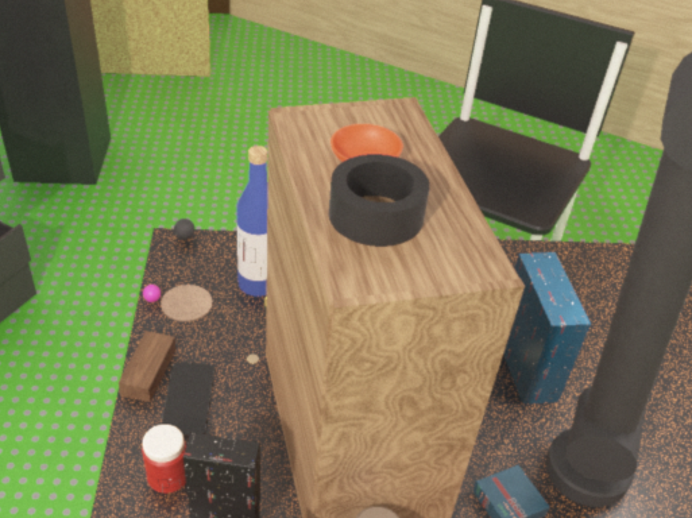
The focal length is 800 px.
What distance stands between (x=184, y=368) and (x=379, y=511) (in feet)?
1.535

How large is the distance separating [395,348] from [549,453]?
0.508 meters

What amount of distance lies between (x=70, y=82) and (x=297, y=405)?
1941 mm

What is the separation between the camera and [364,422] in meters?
0.958

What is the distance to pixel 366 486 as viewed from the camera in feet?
3.456

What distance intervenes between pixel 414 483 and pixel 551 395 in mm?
391

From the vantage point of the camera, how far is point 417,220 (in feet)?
2.931

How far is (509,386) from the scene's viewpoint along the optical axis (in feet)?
4.597

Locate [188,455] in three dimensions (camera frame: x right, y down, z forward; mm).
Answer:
(-203, 253, 1014)

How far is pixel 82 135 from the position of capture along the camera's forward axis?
2795 mm

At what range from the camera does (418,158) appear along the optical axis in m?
1.027

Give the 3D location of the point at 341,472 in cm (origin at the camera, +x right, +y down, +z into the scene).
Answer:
(-0.5, 27.4, 101.9)

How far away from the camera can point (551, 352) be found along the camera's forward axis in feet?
4.235

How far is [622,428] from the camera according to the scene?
3.760 feet

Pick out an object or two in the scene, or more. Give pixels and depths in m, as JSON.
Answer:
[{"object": "block", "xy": [147, 366], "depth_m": 1.327}, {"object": "box", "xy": [510, 499], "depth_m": 1.197}]
